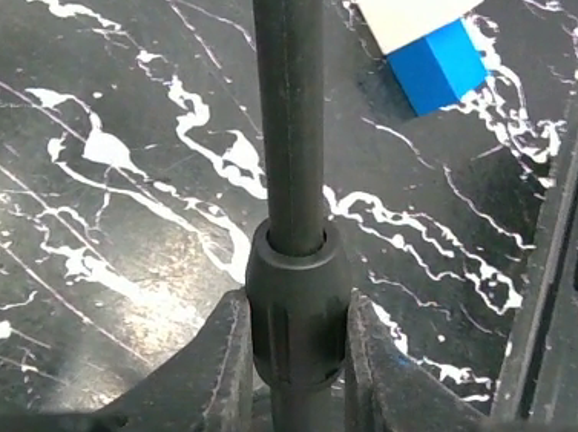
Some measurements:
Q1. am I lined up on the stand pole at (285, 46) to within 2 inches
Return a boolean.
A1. false

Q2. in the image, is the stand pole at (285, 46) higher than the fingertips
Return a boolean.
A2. true

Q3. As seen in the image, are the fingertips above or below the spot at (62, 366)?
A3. above

